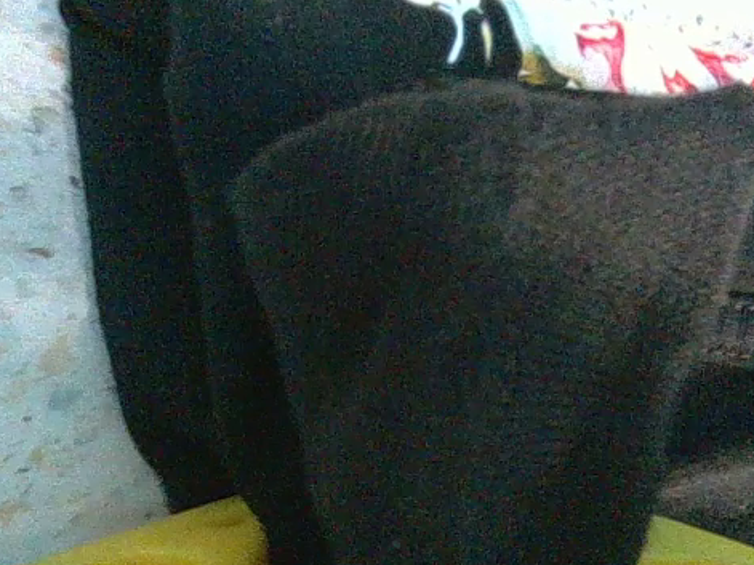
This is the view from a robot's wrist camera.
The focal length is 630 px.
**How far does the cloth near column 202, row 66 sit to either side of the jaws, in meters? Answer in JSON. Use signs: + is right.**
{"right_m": -0.02}

